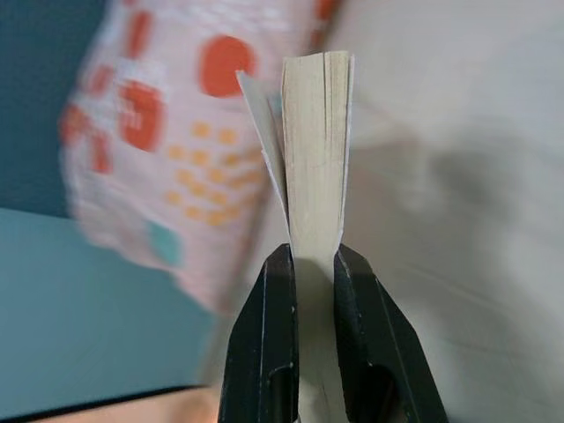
How far away from the viewer does the spot at pixel x=234, y=46 sit? Reply in plain English.
Around 381 millimetres.
Relative to the camera, is the spot at pixel x=330, y=167 nearer than the spot at pixel x=195, y=152?
Yes.
How far back from the lens is the spot at pixel x=152, y=58? Reply in plain English.
410 millimetres or so.
The spot at pixel x=330, y=167 to the spot at pixel x=195, y=152, how far? Reply in plain English.
The distance is about 306 millimetres.
